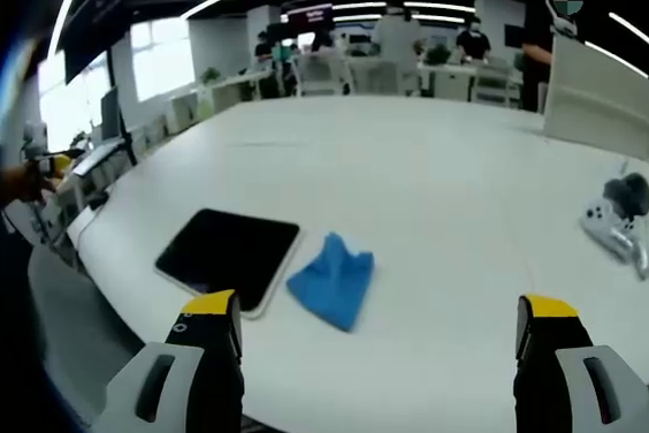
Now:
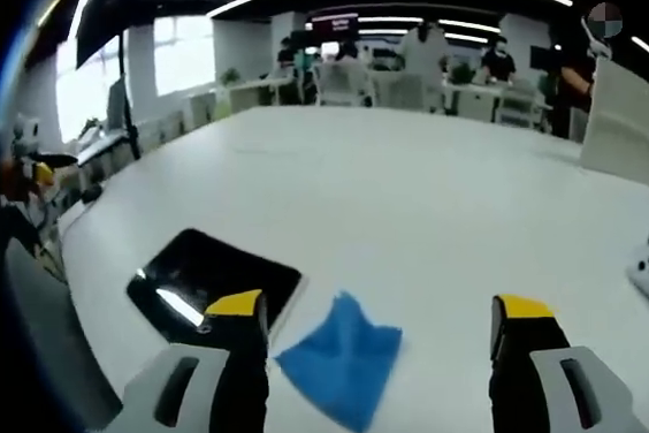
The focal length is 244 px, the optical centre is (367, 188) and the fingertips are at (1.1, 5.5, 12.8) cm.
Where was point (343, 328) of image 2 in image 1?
[332, 258]
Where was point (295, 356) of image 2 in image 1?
[298, 278]
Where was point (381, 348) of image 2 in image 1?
[360, 268]
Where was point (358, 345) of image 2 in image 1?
[343, 269]
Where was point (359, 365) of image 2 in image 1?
[345, 283]
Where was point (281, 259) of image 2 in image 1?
[283, 218]
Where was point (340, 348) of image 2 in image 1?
[330, 272]
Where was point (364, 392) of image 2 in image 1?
[348, 301]
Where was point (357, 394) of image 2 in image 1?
[343, 303]
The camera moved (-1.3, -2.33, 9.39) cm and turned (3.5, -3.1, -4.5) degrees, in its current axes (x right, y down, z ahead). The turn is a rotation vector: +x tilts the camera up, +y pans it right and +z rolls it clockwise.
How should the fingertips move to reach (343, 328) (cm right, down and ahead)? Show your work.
Match in image 1: (332, 258)
Lens distortion: too large to triangulate
Depth ≈ 17.9 cm
Right of the camera ≈ -2.0 cm
Down from the camera ≈ 11.7 cm
From the fingertips = (right, down, depth) - fingertips = (-2.0, 11.7, 17.9) - (1.1, 5.5, 12.8) = (-3.1, 6.2, 5.1) cm
Between the fingers? no
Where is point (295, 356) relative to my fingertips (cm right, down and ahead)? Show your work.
Match in image 1: (298, 278)
Lens distortion: too large to triangulate
Depth ≈ 16.0 cm
Right of the camera ≈ -6.0 cm
Down from the camera ≈ 13.8 cm
From the fingertips = (right, down, depth) - fingertips = (-6.0, 13.8, 16.0) - (1.1, 5.5, 12.8) = (-7.1, 8.3, 3.2) cm
Between the fingers? no
